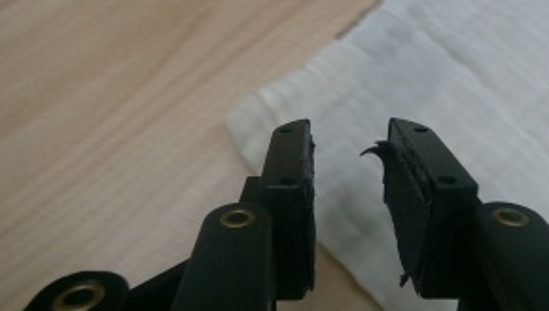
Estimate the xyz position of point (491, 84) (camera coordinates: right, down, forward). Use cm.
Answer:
(7.4, -2.4, 13.3)

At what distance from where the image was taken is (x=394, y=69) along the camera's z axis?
0.141m

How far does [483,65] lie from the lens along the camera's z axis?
5.36 inches

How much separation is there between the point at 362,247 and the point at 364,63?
64 millimetres

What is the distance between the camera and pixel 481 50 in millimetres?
138

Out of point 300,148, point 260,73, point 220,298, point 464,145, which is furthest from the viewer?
point 260,73

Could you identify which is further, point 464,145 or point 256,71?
point 256,71

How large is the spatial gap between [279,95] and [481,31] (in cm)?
7.7

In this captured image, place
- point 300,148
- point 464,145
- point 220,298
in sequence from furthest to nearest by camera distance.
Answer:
point 464,145 > point 300,148 > point 220,298

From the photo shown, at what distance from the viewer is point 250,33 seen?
15.6 centimetres

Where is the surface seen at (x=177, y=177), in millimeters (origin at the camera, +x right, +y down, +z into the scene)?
(-32, 7, 139)

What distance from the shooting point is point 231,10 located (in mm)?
161

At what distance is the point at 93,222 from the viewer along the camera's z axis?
13.8 centimetres

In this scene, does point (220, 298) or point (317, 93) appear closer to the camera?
point (220, 298)

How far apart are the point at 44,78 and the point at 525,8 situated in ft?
0.590

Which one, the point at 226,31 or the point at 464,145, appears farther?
the point at 226,31

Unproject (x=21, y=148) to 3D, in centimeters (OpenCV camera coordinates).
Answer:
(-8.7, -0.2, 15.3)

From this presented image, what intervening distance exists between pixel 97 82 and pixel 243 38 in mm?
56

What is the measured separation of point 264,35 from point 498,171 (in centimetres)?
9.5

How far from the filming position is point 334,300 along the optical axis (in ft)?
0.384

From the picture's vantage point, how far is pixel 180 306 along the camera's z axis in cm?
5.8

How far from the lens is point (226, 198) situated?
134 mm

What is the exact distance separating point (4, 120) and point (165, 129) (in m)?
0.060
